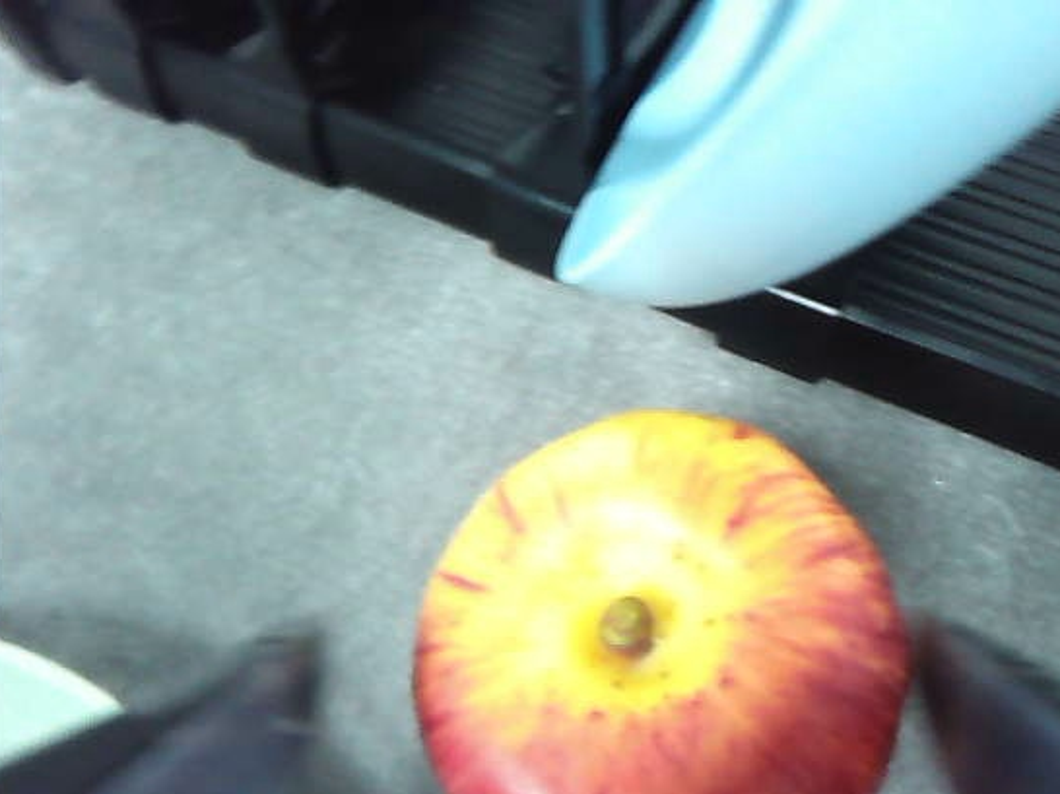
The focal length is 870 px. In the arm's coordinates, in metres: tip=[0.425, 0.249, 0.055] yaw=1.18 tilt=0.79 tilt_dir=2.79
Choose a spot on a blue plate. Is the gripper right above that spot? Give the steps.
Blue plate: at (843, 138)
Spot straight below the gripper: (624, 632)
Gap right in the picture ≈ 0.020 m
Gap up in the picture ≈ 0.025 m
Picture right, in the arm's axes = (cos(yaw), sin(yaw)) = (cos(1.18), sin(1.18)) = (0.381, 0.925)
Picture up, in the arm's axes = (-sin(yaw), cos(yaw)) = (-0.925, 0.381)
Move = gap right · picture right + gap up · picture up = 0.020 · (0.381, 0.925) + 0.025 · (-0.925, 0.381) = (-0.016, 0.028) m
Target = tip + move = (0.425, 0.249) + (-0.016, 0.028) = (0.409, 0.277) m
Length of the move = √((-0.016)² + 0.028²) = 0.032 m
Lined up (within 0.02 m)? 0.032 ≥ 0.02, so no
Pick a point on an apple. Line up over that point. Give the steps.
Apple: at (659, 653)
Spot straight below the gripper: (624, 632)
Gap right in the picture ≈ 0.004 m
Gap up in the picture ≈ -0.008 m
Picture right, in the arm's axes = (cos(yaw), sin(yaw)) = (cos(1.18), sin(1.18)) = (0.381, 0.925)
Picture up, in the arm's axes = (-sin(yaw), cos(yaw)) = (-0.925, 0.381)
Move = gap right · picture right + gap up · picture up = 0.004 · (0.381, 0.925) + (-0.008) · (-0.925, 0.381) = (0.009, 0.001) m
Target = tip + move = (0.425, 0.249) + (0.009, 0.001) = (0.434, 0.250) m
Length of the move = √(0.009² + 0.001²) = 0.009 m
Lined up to begin with (within 0.02 m)? 0.009 < 0.02, so yes
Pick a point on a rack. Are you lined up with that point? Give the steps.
Rack: at (1037, 311)
Spot straight below the gripper: (624, 632)
Gap right in the picture ≈ 0.083 m
Gap up in the picture ≈ 0.073 m
Picture right, in the arm's axes = (cos(yaw), sin(yaw)) = (cos(1.18), sin(1.18)) = (0.381, 0.925)
Picture up, in the arm's axes = (-sin(yaw), cos(yaw)) = (-0.925, 0.381)
Move = gap right · picture right + gap up · picture up = 0.083 · (0.381, 0.925) + 0.073 · (-0.925, 0.381) = (-0.036, 0.105) m
Target = tip + move = (0.425, 0.249) + (-0.036, 0.105) = (0.389, 0.354) m
Length of the move = √((-0.036)² + 0.105²) = 0.111 m
Lined up (within 0.02 m)? 0.111 ≥ 0.02, so no
